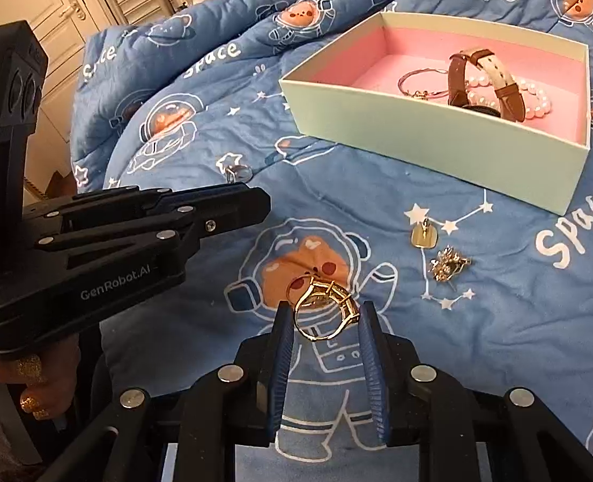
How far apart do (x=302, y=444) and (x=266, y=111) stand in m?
0.255

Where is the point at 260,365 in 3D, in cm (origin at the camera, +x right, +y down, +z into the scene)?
(-1.0, 3.4, 8.4)

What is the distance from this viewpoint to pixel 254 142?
0.255 m

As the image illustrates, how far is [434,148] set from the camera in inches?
6.65

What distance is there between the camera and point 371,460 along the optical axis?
0.104m

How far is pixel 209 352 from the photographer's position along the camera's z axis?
0.154m

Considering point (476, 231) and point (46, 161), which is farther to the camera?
point (46, 161)

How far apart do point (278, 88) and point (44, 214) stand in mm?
240

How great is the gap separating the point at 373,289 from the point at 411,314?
22 mm

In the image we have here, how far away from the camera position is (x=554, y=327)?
0.357 feet

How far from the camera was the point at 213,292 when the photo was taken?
0.177 m

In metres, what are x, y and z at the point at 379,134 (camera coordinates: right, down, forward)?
(0.051, -0.066, 0.191)

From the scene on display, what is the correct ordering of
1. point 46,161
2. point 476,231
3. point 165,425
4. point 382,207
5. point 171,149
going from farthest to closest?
point 46,161 > point 171,149 > point 382,207 > point 476,231 > point 165,425

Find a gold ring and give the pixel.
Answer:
(324, 314)

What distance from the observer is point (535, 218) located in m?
0.142

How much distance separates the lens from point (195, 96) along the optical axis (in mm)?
313

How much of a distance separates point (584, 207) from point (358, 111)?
0.487 feet

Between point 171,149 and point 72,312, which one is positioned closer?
point 72,312
